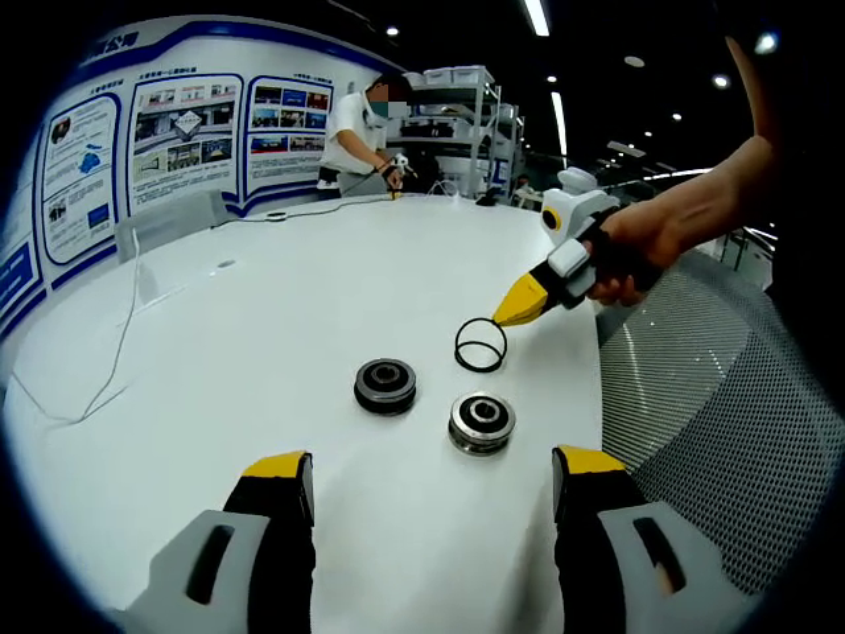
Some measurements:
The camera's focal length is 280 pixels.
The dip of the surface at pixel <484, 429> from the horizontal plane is 14°.
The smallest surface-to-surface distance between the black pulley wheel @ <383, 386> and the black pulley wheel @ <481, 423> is 1.1 in.
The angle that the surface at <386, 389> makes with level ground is 13°.
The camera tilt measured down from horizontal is 30°.
